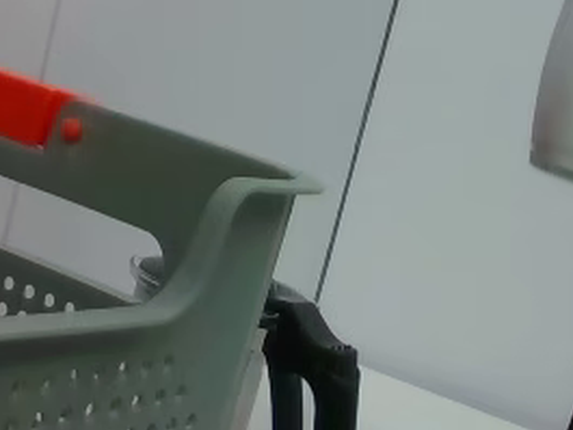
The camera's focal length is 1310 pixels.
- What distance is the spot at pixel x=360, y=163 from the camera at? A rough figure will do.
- The spot at pixel x=360, y=163 sits about 1017 millimetres away.
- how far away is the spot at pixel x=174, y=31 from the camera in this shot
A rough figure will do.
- About 763 millimetres.
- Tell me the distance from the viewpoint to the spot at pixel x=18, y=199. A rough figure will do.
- Roughly 696 millimetres.
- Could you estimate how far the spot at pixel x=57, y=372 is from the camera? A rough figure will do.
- 323 millimetres.
